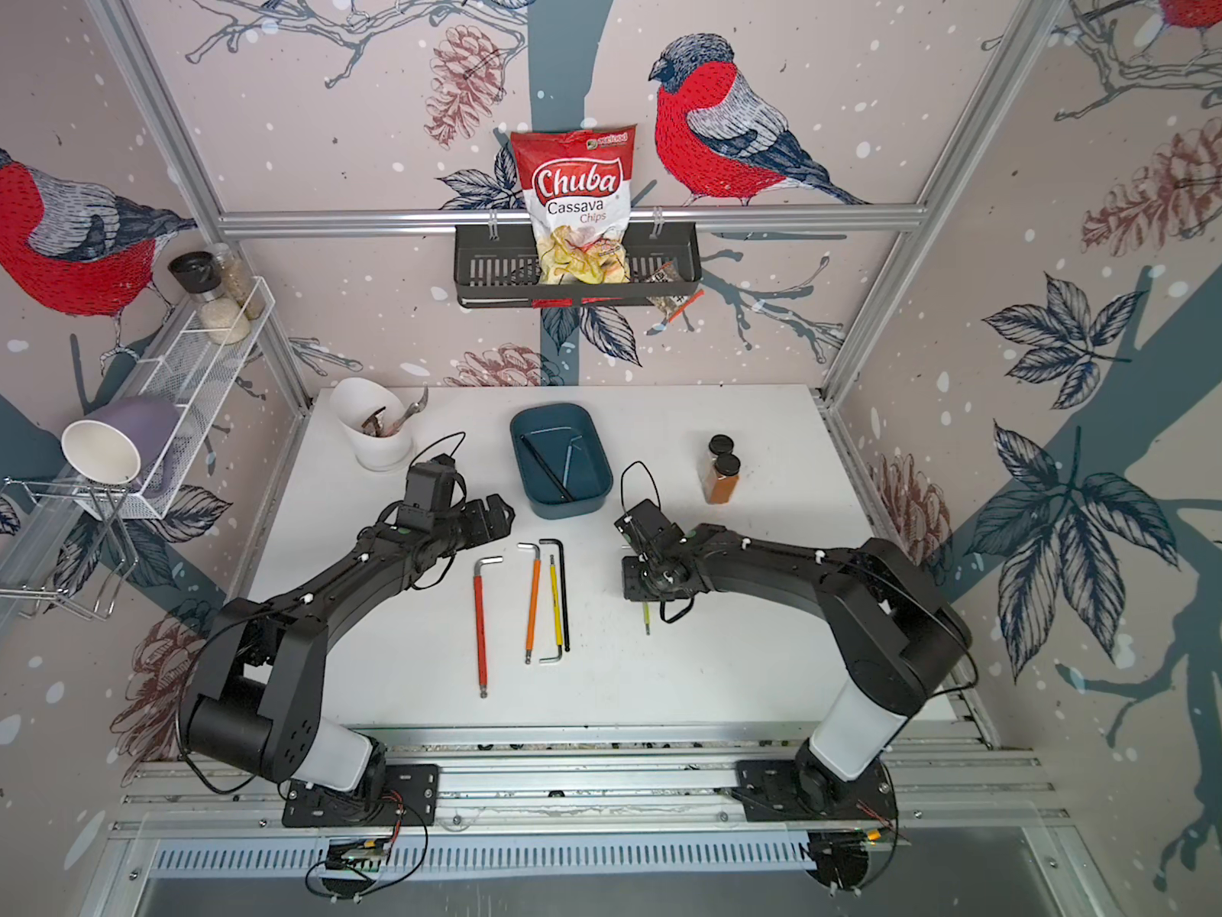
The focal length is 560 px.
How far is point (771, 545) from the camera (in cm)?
61.2
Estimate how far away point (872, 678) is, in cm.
49.3
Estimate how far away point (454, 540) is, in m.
0.778
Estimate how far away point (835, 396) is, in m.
1.248
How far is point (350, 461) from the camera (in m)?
1.110
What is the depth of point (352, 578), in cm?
55.8
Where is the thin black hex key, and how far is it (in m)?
(564, 492), 1.062 m
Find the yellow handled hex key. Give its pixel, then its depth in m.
(553, 571), 0.963 m
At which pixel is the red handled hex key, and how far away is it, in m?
(477, 576), 0.957 m
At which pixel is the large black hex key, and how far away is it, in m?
(565, 605), 0.922 m
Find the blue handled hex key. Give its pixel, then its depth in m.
(566, 468), 1.099 m
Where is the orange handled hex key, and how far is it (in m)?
(535, 594), 0.934 m
